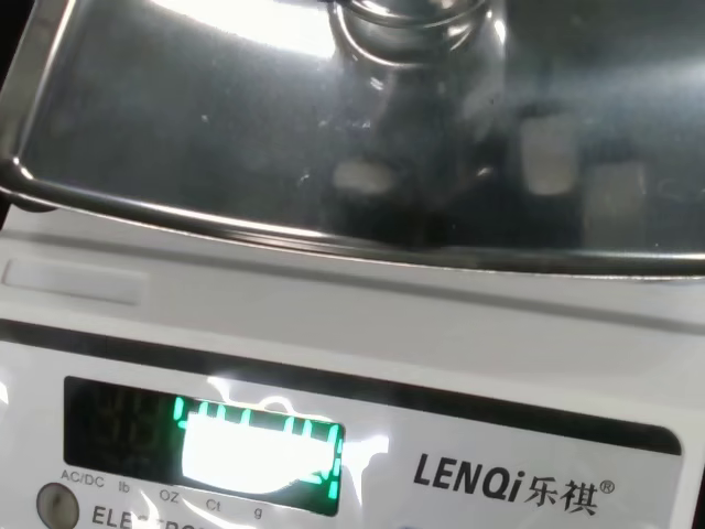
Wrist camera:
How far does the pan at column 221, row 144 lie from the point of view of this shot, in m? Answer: 0.163 m
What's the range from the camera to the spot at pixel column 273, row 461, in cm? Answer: 16.9 cm
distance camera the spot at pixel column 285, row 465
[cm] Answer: 16.9 cm
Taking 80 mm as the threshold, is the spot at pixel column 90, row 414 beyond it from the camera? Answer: yep
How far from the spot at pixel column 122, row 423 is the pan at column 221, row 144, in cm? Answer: 7.7 cm
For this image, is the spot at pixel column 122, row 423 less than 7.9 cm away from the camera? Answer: nope
